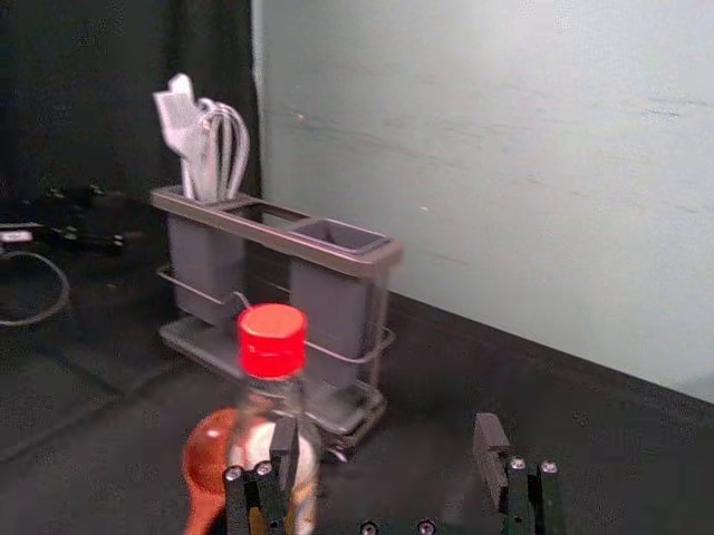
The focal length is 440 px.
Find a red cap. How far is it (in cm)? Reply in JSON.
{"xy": [271, 329], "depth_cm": 18.7}
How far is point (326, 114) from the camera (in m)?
0.93
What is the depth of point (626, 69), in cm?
63.8
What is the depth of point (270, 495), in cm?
12.6
